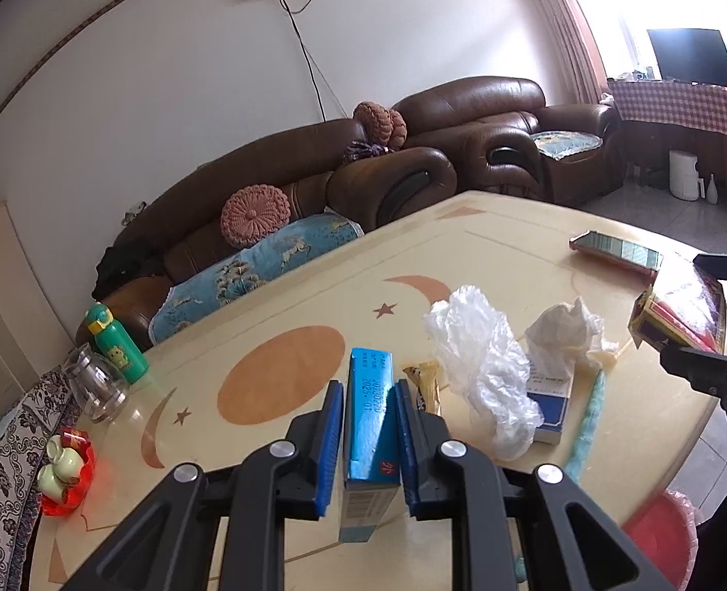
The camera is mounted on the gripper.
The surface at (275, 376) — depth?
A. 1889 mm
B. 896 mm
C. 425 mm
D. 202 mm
C
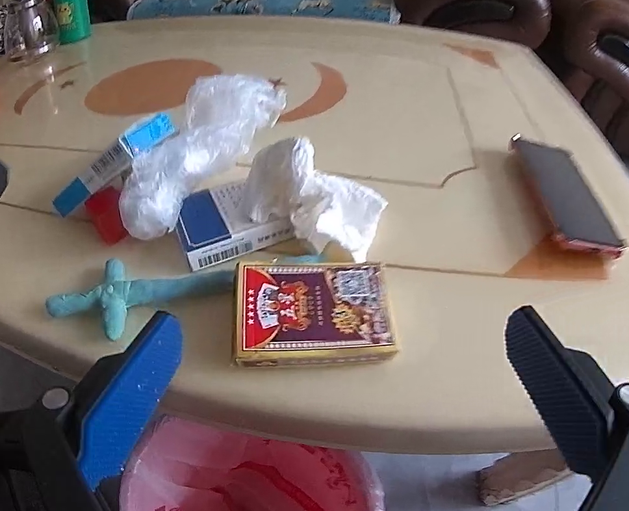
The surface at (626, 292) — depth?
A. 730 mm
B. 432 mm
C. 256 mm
C
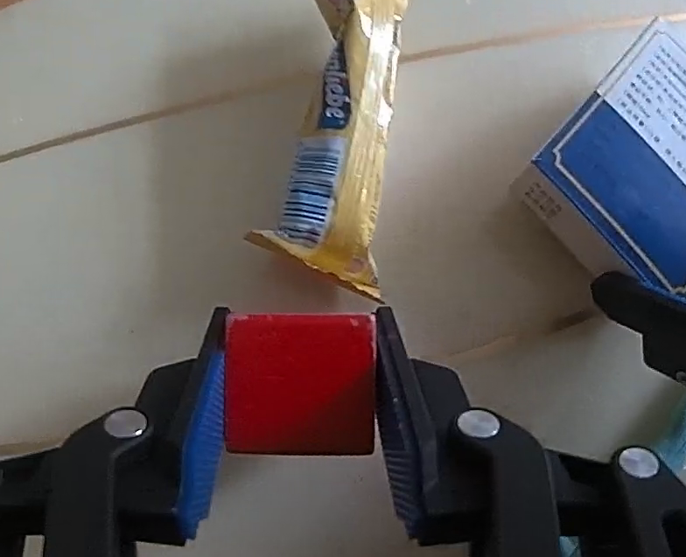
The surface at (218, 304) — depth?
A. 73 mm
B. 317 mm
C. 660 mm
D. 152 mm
D
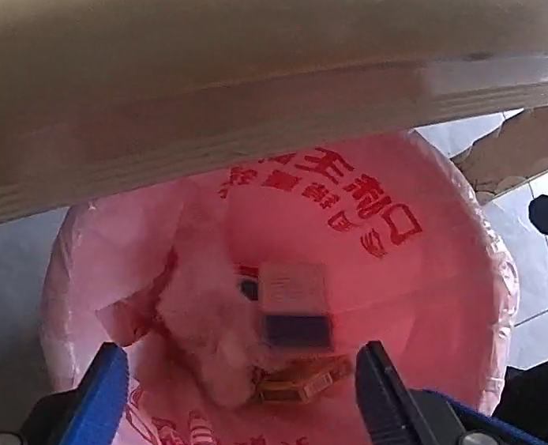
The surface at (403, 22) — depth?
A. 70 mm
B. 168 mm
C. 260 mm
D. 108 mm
A
